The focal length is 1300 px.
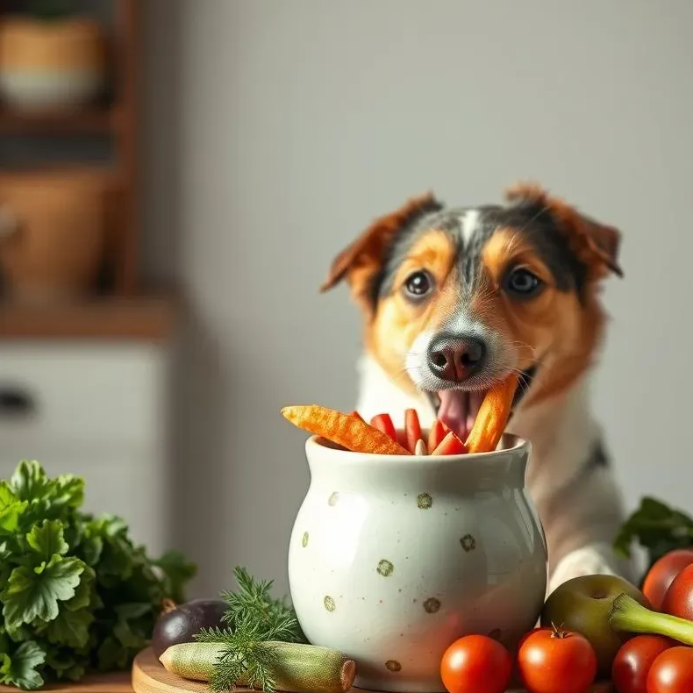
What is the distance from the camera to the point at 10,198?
10.3ft

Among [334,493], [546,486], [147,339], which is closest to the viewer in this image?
[334,493]

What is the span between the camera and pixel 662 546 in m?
1.20

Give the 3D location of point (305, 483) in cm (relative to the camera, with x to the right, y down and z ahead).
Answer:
(-11, 38, 357)

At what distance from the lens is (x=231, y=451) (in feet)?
11.6

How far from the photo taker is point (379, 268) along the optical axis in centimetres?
164

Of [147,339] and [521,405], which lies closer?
[521,405]

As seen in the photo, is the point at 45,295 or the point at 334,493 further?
the point at 45,295

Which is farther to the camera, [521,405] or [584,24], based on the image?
[584,24]

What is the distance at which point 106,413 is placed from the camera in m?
3.01

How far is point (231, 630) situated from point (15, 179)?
2.40 meters

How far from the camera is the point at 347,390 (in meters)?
3.50

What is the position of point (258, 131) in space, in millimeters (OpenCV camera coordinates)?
(-235, -575, 3459)

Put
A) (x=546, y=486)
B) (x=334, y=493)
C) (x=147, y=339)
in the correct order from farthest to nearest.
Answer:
1. (x=147, y=339)
2. (x=546, y=486)
3. (x=334, y=493)

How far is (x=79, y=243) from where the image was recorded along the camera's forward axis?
3178 mm

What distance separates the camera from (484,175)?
3.47 metres

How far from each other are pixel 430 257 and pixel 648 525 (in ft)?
1.47

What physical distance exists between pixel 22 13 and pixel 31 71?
326 mm

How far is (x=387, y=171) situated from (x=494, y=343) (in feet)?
7.16

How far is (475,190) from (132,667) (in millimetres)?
2605

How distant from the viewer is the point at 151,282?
3.51m

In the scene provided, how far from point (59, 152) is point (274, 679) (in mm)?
2795

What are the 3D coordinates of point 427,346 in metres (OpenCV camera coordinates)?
(0.08, 0.00, 1.34)
